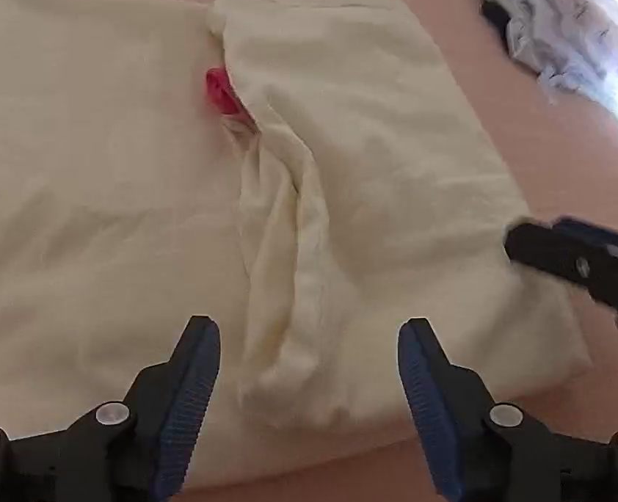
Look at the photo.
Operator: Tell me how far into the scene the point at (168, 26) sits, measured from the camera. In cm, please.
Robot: 25.0 centimetres or so.
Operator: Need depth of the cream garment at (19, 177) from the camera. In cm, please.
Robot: The depth is 17.4 centimetres.
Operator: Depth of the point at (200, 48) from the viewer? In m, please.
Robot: About 0.249 metres from the camera.
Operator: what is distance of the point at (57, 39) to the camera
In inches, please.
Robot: The depth is 8.7 inches.
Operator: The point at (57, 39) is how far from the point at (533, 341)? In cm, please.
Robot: roughly 32.2 centimetres
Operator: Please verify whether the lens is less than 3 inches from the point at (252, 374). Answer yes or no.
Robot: No.
